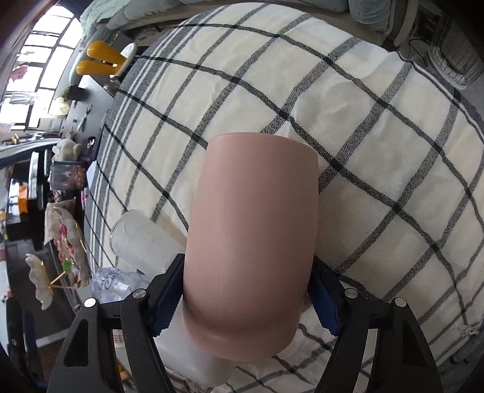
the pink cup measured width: 6 cm.
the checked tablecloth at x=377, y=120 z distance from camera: 9 cm.
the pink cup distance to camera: 7 cm.
